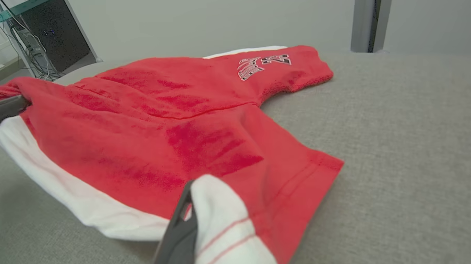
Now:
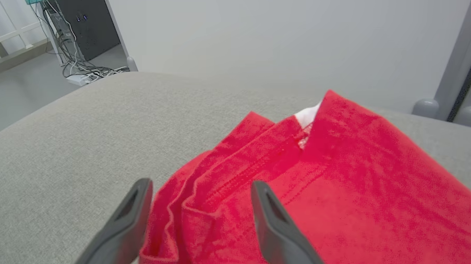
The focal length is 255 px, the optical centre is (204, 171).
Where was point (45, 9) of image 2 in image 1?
[12, 27]
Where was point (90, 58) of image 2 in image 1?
[63, 69]
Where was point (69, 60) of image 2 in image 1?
[42, 74]
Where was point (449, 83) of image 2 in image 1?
[360, 35]
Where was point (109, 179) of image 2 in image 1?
hidden
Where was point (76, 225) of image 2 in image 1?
hidden
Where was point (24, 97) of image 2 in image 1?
hidden
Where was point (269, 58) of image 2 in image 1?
[218, 38]
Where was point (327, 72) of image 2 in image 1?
[266, 42]
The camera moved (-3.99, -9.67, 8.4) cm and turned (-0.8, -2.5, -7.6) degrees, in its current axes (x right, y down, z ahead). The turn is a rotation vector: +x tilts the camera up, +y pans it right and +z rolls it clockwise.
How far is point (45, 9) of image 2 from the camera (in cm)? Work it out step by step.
Match in image 1: (12, 27)
Lens distortion: too large to triangulate
Estimated depth ≈ 162.0 cm
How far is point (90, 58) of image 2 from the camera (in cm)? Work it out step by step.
Match in image 1: (63, 69)
Lens distortion: small
Corrected for the turn = (63, 69) rotated by (0.8, 2.5, 7.6) degrees = (91, 50)
Parallax in y = 50 − 58 = -8 px, too small to triangulate
Estimated depth ≈ 197.9 cm
